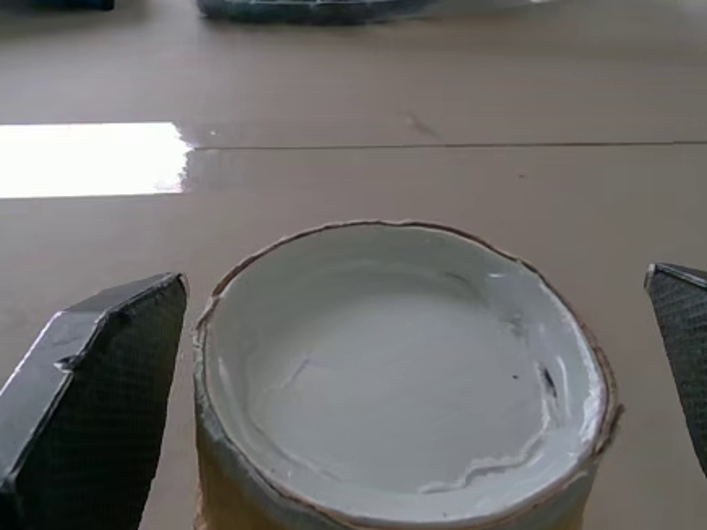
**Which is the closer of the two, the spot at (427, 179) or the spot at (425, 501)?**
spot at (425, 501)

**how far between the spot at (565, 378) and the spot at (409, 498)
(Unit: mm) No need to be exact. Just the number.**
25

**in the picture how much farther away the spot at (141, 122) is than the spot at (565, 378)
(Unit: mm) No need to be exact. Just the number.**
185

